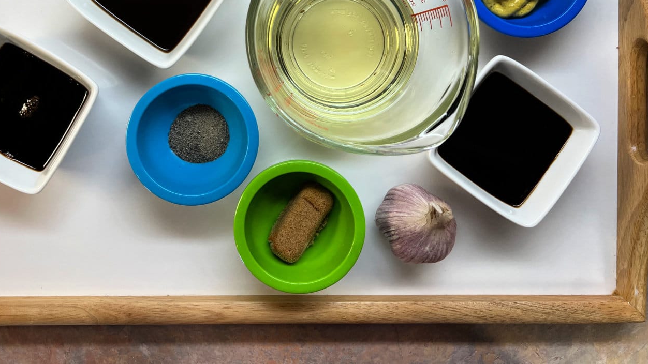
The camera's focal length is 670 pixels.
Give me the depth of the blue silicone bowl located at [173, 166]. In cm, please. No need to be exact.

39 centimetres

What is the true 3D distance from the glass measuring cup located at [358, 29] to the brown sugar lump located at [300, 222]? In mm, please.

115 millimetres

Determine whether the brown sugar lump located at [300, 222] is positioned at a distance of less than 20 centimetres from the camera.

no

